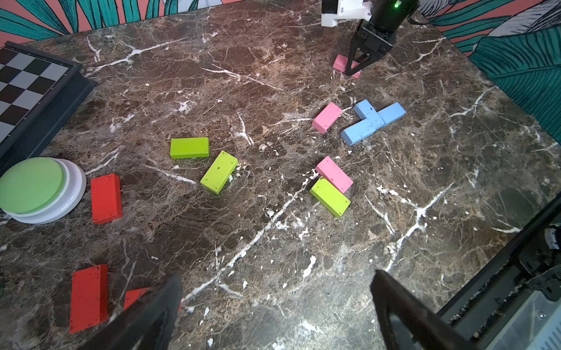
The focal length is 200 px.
Q: Would moving the gripper rightward in the image take it from the red block at (x=88, y=303) toward the paired lime green block at (x=324, y=191)? Return JSON.
A: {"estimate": "yes"}
Q: On the horizontal interval spanning the centers of the paired lime green block at (x=324, y=191) and the red block at (x=88, y=303), which end, left or right, is the red block at (x=88, y=303) at? Return JSON.
A: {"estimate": "left"}
